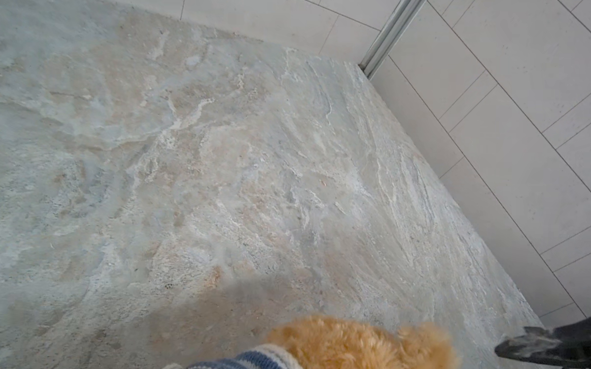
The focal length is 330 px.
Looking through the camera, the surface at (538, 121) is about 62.0 cm away.
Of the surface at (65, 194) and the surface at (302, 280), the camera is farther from the surface at (302, 280).
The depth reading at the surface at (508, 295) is 55.1 cm.
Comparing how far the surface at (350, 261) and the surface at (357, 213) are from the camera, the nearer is the surface at (350, 261).
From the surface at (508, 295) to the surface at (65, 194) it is 65.3 cm.
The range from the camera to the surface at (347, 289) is 37.0 cm.
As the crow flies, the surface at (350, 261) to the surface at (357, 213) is 8.6 cm.
